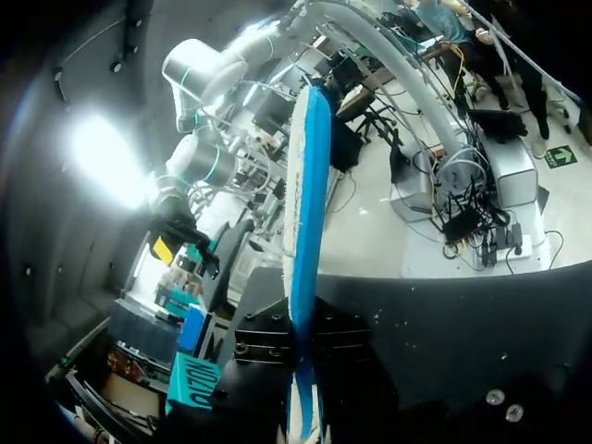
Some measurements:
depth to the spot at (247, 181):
142 inches.
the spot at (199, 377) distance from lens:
15 inches.
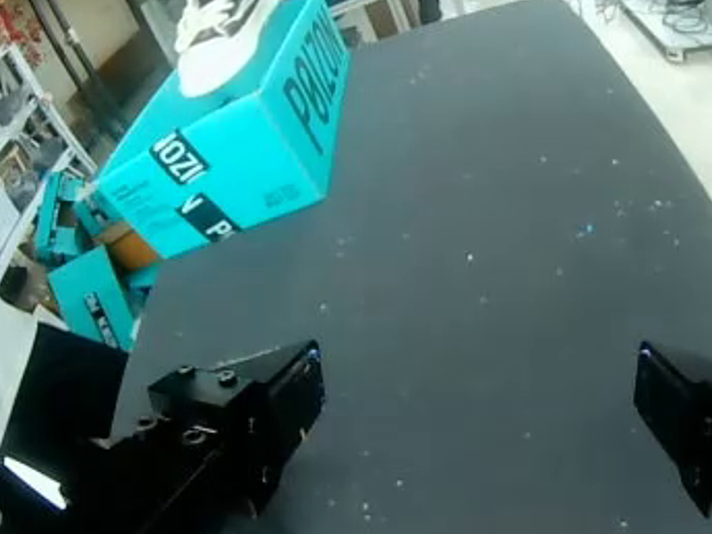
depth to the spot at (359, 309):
16 inches.
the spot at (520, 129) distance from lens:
17 inches.
